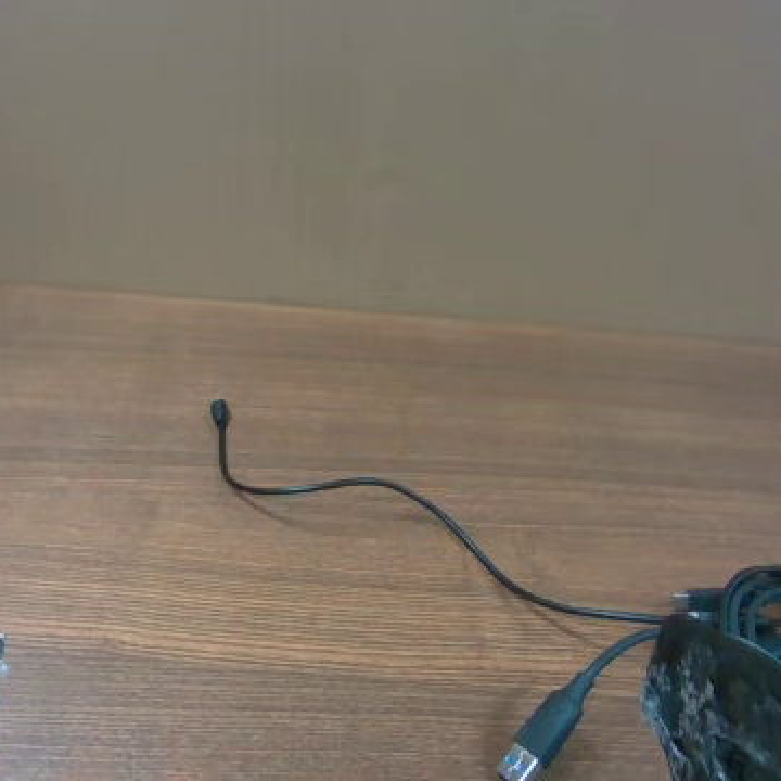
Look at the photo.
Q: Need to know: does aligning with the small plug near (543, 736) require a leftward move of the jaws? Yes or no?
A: no
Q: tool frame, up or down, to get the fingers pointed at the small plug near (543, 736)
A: down
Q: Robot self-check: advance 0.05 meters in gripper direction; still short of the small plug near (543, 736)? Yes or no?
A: yes
